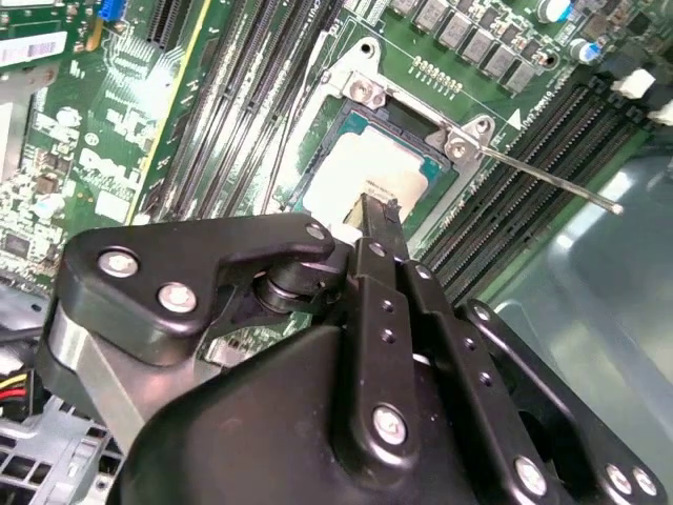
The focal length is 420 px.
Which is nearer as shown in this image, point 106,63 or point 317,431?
point 317,431

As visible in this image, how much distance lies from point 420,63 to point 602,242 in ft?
0.352

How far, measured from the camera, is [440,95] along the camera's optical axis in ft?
0.534

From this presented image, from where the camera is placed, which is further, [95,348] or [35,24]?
[35,24]

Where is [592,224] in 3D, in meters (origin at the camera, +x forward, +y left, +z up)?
(0.184, -0.115, 0.011)

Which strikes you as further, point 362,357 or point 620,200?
point 620,200

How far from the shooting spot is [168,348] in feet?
0.221

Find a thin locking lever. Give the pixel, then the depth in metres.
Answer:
(548,178), 0.129 metres

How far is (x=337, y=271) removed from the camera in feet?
0.374

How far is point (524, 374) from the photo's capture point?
0.337 ft

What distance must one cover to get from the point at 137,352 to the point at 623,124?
0.189 meters

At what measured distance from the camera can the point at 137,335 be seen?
0.216 ft

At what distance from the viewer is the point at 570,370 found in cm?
15.9

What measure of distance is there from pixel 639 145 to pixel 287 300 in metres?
0.163

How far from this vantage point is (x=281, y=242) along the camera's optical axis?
0.102 meters

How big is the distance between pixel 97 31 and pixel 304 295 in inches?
4.78

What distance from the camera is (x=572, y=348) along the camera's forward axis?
163 millimetres

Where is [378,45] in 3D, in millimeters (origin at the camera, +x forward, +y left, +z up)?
(153, -16, 76)
